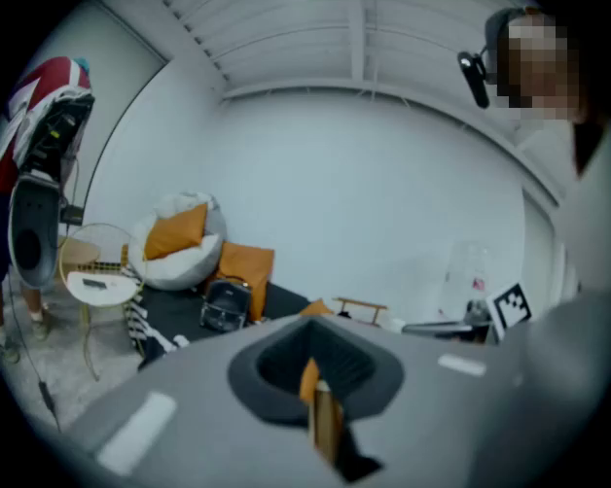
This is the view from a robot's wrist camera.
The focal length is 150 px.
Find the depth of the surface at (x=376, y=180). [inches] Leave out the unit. 40
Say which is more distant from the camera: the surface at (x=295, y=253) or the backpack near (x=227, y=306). surface at (x=295, y=253)
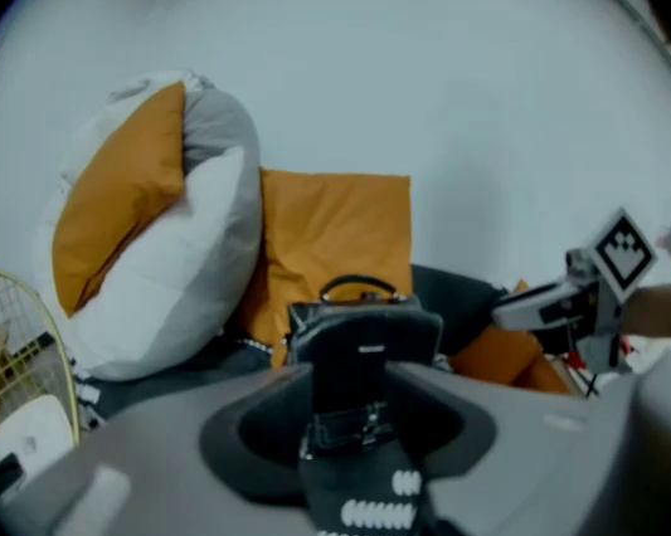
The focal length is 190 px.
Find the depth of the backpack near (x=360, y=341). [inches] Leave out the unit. 10
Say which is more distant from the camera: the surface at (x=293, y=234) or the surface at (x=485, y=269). surface at (x=485, y=269)
